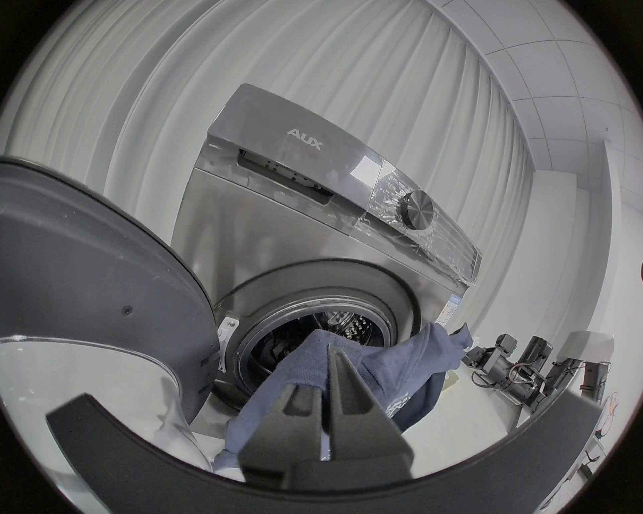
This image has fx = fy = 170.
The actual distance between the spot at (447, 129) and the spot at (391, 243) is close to 1154 mm.
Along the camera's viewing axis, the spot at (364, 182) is 214 mm out.
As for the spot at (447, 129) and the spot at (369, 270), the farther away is the spot at (447, 129).
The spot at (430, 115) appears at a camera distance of 728 mm.
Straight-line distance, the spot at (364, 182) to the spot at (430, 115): 1060 mm.
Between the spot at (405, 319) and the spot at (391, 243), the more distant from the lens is the spot at (405, 319).
